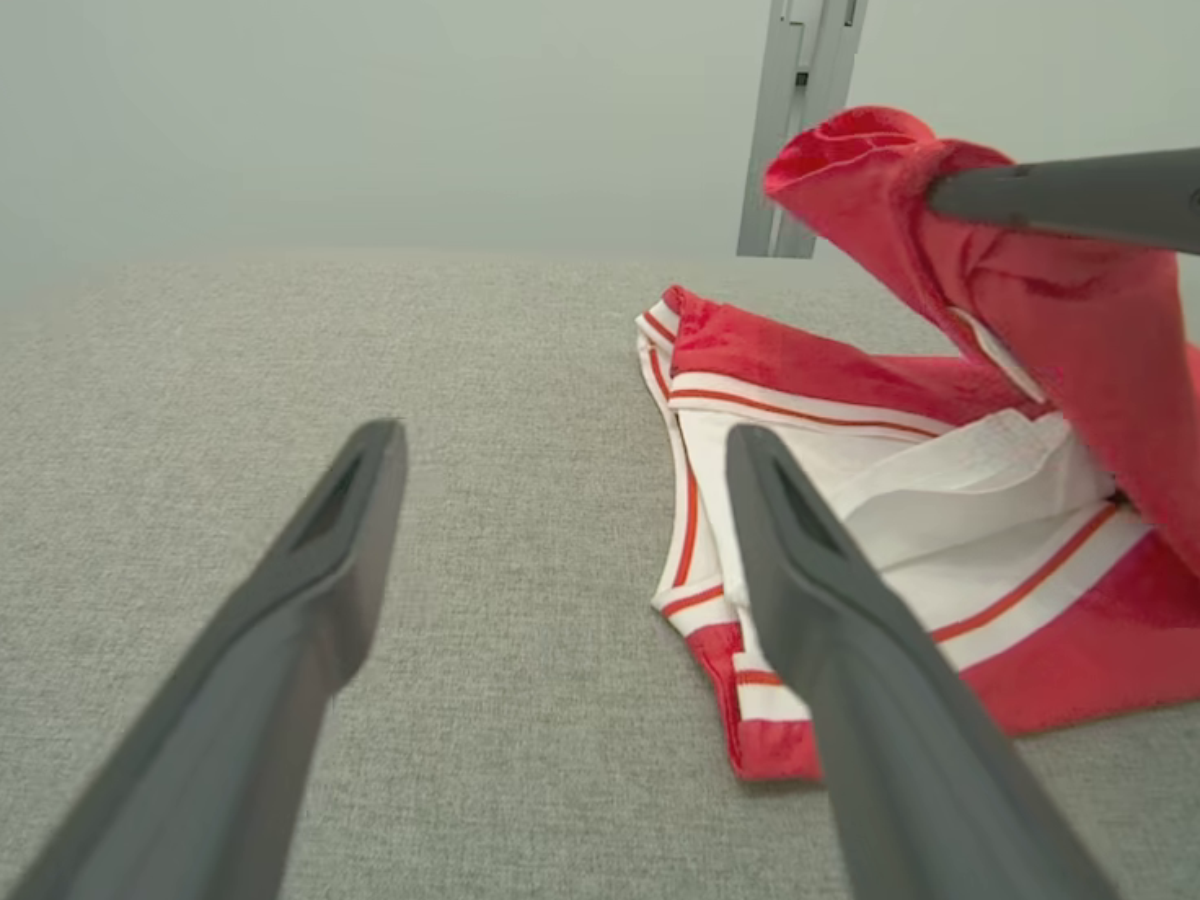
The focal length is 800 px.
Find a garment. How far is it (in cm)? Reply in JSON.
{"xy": [1081, 491], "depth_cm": 25.9}
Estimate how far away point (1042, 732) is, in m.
0.218
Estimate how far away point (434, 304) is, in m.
0.428
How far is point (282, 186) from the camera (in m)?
0.811
